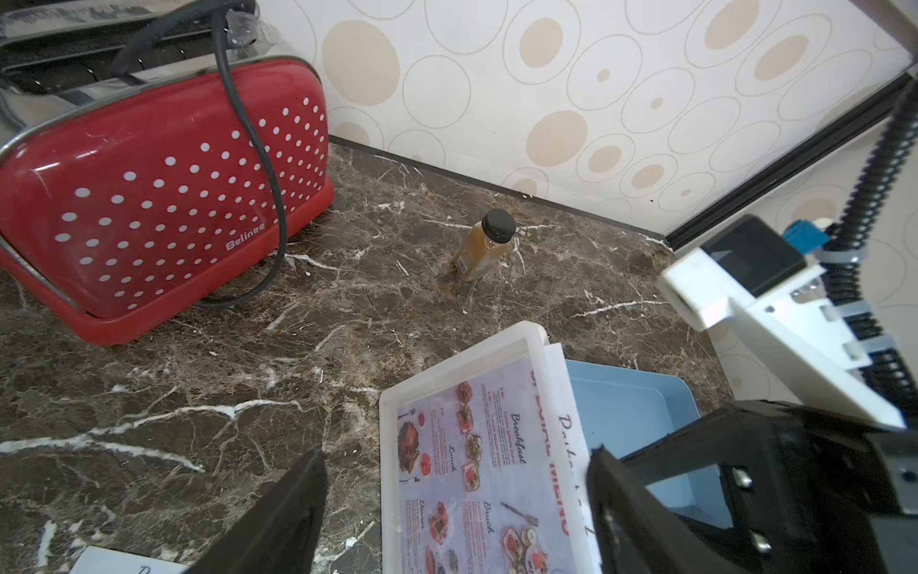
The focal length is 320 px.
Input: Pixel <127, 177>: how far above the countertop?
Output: 164 millimeters
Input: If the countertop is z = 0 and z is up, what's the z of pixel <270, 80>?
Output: 184 millimeters
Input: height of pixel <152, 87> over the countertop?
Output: 194 millimeters
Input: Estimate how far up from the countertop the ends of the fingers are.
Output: 271 millimeters
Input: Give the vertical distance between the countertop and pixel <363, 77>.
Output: 82 millimeters
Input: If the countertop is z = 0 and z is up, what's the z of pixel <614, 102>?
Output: 182 millimeters
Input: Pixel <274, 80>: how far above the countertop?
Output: 184 millimeters
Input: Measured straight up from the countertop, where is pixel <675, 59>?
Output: 261 millimeters
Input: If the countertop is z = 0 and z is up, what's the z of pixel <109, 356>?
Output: 0 millimeters
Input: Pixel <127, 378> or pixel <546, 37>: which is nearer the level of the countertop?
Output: pixel <127, 378>
